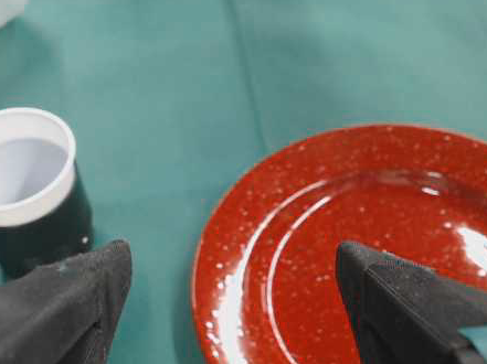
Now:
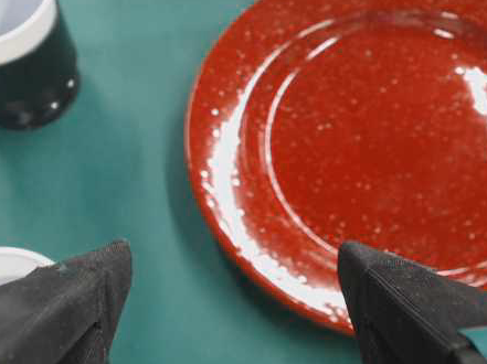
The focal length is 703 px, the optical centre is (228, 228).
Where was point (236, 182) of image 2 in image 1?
[240, 333]
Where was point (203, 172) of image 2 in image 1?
[209, 323]
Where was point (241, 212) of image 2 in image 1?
[245, 362]
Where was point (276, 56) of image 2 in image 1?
[276, 213]
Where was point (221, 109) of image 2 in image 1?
[225, 263]
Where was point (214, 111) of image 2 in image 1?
[219, 265]
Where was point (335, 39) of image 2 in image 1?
[330, 197]
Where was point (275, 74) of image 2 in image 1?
[275, 229]
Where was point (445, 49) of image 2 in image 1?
[433, 205]
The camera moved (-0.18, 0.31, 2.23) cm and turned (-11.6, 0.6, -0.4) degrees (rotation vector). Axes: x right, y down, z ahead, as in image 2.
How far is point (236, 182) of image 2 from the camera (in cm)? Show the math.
In image 1: (240, 333)
Lens distortion: small
Corrected for the turn = (240, 333) rotated by (11.6, -0.6, 0.4) degrees = (232, 190)
Parallax in y = 190 - 182 = 8 px, too small to triangulate
Estimated depth ≈ 39.5 cm
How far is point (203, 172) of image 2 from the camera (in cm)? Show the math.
In image 1: (209, 323)
Lens distortion: small
Corrected for the turn = (209, 323) rotated by (11.6, -0.6, 0.4) degrees = (202, 180)
Parallax in y = 180 - 172 = 8 px, too small to triangulate
Estimated depth ≈ 39.1 cm
